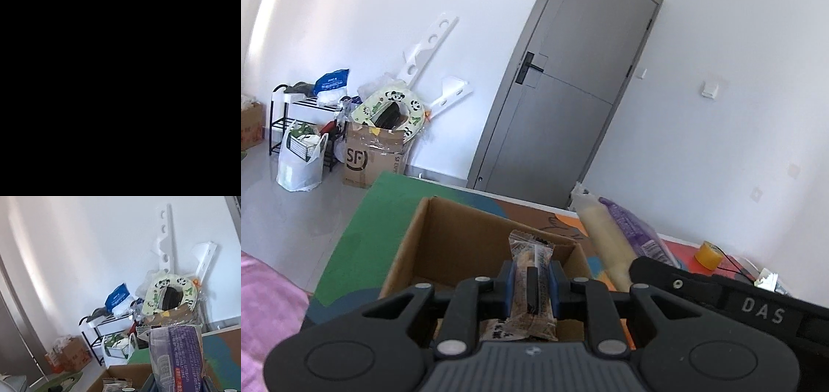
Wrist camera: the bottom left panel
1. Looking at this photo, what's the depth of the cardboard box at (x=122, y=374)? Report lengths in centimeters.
The cardboard box at (x=122, y=374) sits about 30.9 centimeters away.
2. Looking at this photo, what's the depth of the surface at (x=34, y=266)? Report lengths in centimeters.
The surface at (x=34, y=266) sits about 254.2 centimeters away.
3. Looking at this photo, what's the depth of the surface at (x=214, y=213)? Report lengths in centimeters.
The surface at (x=214, y=213) sits about 162.4 centimeters away.
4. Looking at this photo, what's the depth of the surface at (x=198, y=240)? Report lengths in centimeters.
The surface at (x=198, y=240) sits about 173.8 centimeters away.
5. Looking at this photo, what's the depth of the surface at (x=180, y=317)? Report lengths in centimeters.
The surface at (x=180, y=317) sits about 165.4 centimeters away.
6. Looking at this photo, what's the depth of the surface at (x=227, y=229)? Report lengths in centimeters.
The surface at (x=227, y=229) sits about 162.2 centimeters away.
